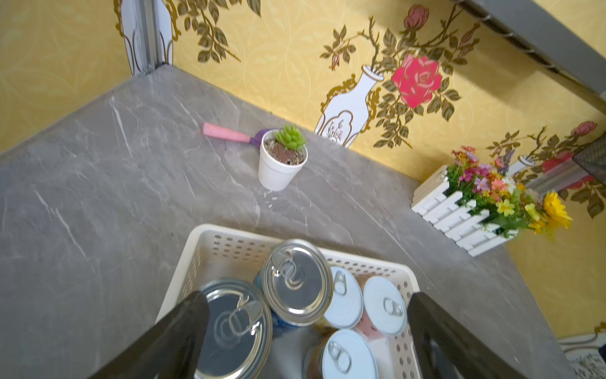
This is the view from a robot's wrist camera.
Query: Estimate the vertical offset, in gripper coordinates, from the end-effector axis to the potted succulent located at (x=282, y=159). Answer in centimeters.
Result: The TCP, moving up or down in the gripper's frame to center on the potted succulent located at (x=282, y=159), needs to go 5.2 centimeters down.
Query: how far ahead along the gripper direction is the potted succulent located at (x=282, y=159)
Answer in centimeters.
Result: Measured along the approach axis, the fingertips are short of the potted succulent located at (x=282, y=159) by 30.5 centimeters.
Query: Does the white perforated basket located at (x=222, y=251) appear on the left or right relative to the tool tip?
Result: For alignment with the white perforated basket located at (x=222, y=251), the direction of travel is left.
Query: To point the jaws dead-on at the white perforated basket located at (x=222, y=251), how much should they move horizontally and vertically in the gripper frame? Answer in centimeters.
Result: In the gripper frame, pointing the fingers straight at the white perforated basket located at (x=222, y=251) calls for a shift of 11.6 centimeters left and 12.7 centimeters down.
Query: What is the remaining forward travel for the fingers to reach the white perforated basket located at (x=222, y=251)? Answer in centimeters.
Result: In the pointing direction, the distance still to close between the jaws and the white perforated basket located at (x=222, y=251) is 16.3 centimeters.
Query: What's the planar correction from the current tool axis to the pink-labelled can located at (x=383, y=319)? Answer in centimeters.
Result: To line the gripper up with the pink-labelled can located at (x=383, y=319) in its own frame, it should move 11.3 centimeters right and 20.8 centimeters down.
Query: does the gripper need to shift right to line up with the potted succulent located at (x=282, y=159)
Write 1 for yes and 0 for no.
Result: 0
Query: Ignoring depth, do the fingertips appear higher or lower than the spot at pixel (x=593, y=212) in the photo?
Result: In the photo, the fingertips appear lower than the spot at pixel (x=593, y=212).
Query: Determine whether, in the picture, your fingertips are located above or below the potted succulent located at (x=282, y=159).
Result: The fingertips appear below the potted succulent located at (x=282, y=159) in the picture.
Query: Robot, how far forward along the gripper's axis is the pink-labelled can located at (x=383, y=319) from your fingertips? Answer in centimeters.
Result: The forward offset of the pink-labelled can located at (x=383, y=319) from the gripper's fingertips along the gripper's axis is 12.4 centimeters.
